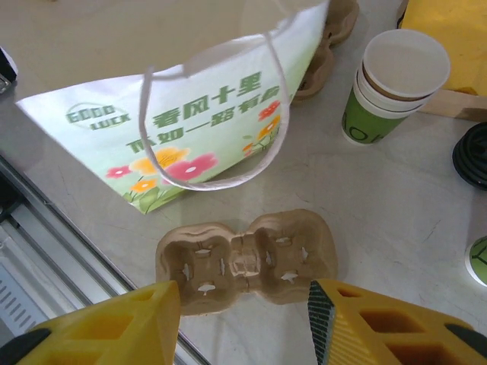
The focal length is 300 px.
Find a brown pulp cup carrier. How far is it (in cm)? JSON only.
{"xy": [247, 258], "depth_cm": 35.0}
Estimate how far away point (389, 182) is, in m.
0.418
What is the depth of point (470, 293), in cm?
36.8
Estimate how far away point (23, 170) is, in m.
0.451
